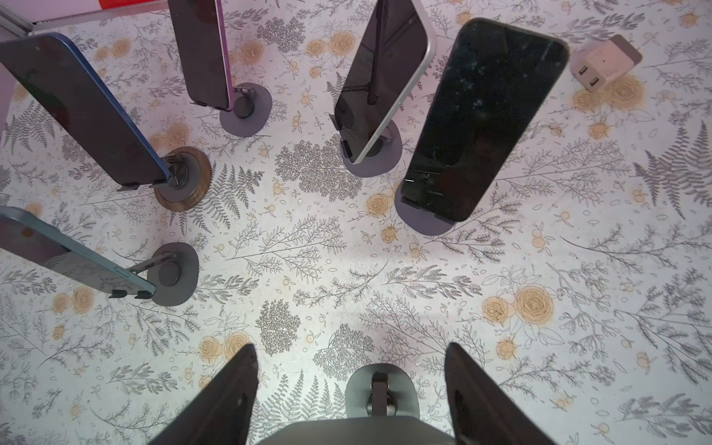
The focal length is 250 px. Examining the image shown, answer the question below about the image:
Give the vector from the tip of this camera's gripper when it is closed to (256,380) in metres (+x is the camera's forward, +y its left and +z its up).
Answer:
(0.000, 0.035, -0.008)

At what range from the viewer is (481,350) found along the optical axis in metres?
0.28

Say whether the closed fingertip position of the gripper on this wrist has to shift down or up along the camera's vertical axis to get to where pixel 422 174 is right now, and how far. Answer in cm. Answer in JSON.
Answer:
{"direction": "up", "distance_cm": 8.7}

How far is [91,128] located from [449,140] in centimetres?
36.0

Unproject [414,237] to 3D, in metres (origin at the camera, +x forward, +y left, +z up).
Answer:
(0.311, -0.078, -0.024)

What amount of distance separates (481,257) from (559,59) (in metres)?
0.20

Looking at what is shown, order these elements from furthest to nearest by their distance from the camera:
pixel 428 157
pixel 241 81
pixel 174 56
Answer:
1. pixel 174 56
2. pixel 241 81
3. pixel 428 157

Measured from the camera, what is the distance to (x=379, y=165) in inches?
13.11

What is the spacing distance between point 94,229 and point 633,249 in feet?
2.37

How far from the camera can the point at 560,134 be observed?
30.4 centimetres

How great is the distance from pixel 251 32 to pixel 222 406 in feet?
1.60

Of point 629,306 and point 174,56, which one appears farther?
point 174,56

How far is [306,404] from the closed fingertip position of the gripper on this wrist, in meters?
0.26

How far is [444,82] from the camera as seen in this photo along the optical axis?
19.0 cm

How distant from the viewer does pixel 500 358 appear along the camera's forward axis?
10.79 inches

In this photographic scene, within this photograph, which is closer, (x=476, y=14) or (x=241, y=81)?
(x=476, y=14)

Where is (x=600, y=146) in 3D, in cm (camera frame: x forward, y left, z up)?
(29.5, -29.5, 7.7)

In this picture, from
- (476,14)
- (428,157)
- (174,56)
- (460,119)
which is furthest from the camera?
(174,56)

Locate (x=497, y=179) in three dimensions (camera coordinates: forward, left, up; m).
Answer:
(0.307, -0.180, 0.043)

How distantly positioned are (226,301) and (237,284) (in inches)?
1.01

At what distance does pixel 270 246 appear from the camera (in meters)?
0.34

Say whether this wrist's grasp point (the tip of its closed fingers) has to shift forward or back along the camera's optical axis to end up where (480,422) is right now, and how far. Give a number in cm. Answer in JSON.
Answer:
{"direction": "back", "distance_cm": 2.4}

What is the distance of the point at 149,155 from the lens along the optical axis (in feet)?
0.93

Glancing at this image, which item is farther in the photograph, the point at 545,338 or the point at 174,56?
the point at 174,56

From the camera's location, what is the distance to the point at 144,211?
380mm

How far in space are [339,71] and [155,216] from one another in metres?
0.34

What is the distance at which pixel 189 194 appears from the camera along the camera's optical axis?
1.185 ft
